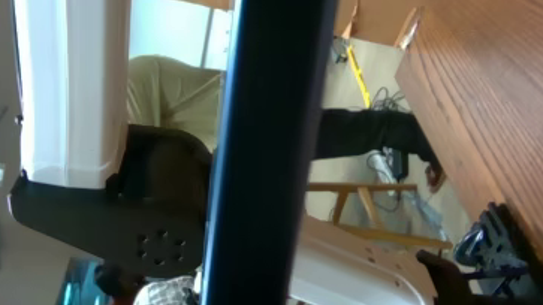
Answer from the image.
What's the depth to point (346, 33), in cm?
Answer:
Roughly 82.4cm from the viewpoint.
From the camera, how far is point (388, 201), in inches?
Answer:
That's 95.8in.
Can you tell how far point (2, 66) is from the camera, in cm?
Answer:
About 331.8cm from the camera.
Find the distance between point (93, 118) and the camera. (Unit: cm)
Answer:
About 26.2cm.
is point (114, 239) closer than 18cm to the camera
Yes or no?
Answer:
No.
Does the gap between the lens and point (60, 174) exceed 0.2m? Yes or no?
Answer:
Yes.
